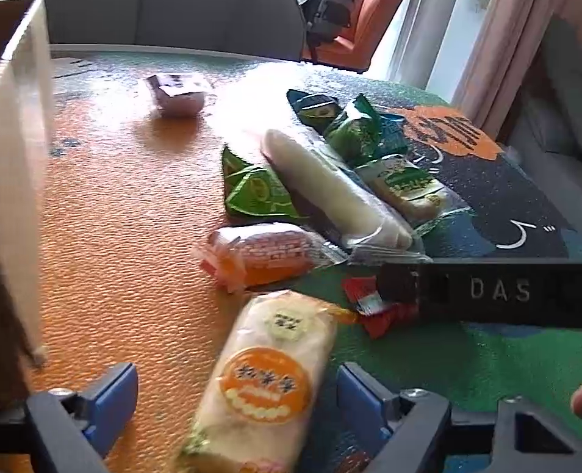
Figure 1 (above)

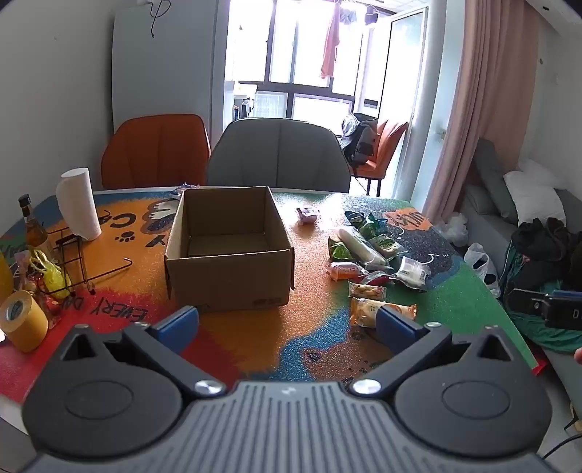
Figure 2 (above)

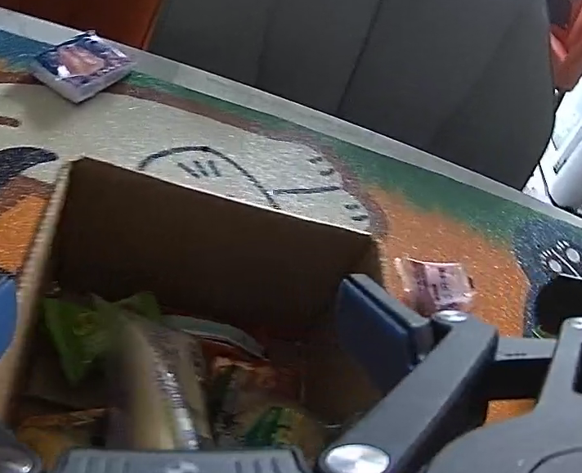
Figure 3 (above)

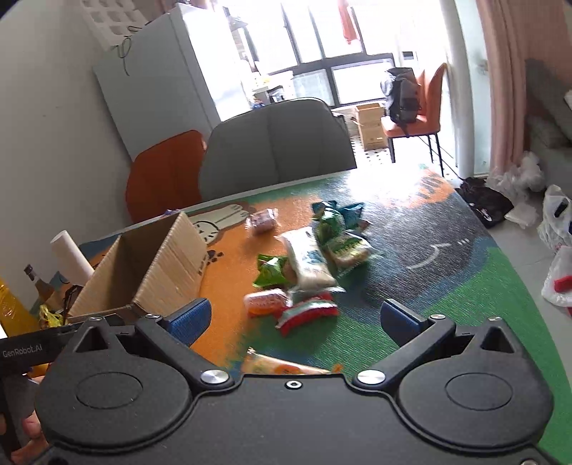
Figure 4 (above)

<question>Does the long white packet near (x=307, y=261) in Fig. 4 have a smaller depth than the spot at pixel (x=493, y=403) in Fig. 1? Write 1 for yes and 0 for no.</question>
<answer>0</answer>
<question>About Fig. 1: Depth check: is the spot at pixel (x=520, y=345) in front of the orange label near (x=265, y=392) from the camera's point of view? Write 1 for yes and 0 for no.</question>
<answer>0</answer>
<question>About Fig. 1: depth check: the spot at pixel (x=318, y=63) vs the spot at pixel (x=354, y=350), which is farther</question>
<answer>the spot at pixel (x=318, y=63)</answer>
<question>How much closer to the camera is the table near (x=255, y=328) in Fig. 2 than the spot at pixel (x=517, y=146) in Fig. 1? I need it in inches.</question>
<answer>56.3in</answer>
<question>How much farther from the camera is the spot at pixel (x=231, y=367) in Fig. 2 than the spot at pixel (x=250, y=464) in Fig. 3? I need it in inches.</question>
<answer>8.6in</answer>
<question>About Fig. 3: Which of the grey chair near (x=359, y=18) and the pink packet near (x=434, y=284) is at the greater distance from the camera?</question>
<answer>the grey chair</answer>
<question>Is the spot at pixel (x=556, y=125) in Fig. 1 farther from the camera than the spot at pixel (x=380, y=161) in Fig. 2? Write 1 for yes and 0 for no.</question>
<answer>0</answer>
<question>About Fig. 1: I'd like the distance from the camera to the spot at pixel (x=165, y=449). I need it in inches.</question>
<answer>5.4in</answer>
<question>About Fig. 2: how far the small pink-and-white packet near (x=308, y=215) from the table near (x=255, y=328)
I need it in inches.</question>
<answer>11.5in</answer>
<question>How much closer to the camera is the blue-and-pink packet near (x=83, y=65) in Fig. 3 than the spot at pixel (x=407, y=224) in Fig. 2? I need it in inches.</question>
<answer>8.0in</answer>
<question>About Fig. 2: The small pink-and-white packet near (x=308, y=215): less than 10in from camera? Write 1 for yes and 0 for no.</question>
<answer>0</answer>
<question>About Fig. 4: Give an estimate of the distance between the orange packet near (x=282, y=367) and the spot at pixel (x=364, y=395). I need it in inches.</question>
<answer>7.6in</answer>
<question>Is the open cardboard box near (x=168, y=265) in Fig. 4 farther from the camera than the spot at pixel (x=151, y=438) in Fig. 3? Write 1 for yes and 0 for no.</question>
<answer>1</answer>
